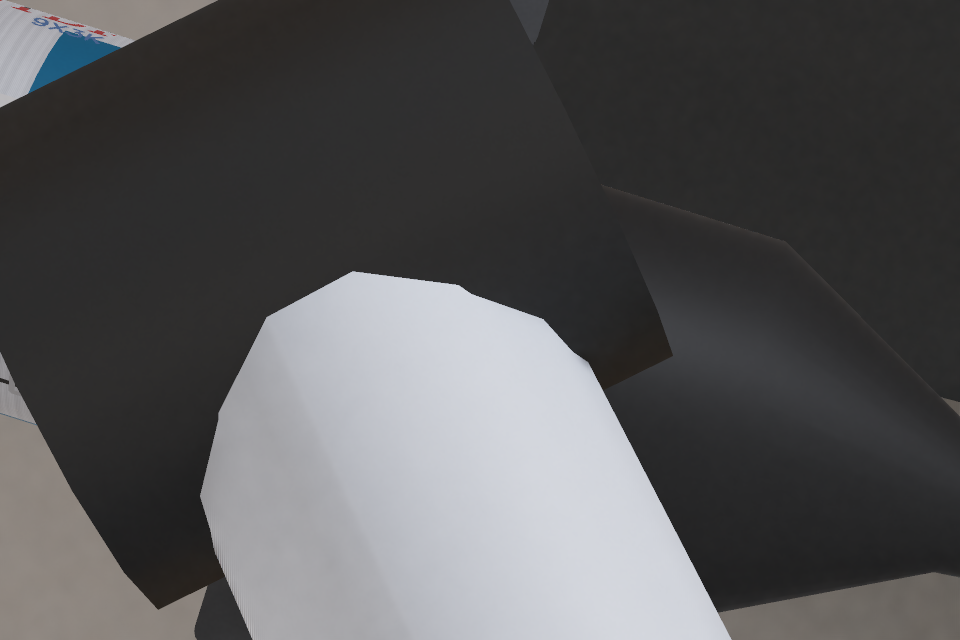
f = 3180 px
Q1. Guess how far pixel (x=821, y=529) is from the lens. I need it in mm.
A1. 672 mm

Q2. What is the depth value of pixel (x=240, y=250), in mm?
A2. 407 mm

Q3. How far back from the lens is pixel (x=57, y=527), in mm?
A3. 1894 mm

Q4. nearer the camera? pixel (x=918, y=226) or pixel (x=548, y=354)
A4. pixel (x=548, y=354)

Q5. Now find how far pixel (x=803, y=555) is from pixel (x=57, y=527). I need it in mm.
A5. 1263 mm

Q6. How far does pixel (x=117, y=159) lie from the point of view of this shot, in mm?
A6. 414 mm

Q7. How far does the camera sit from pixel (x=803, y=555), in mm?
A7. 675 mm

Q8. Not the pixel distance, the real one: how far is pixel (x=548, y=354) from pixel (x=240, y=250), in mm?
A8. 42 mm

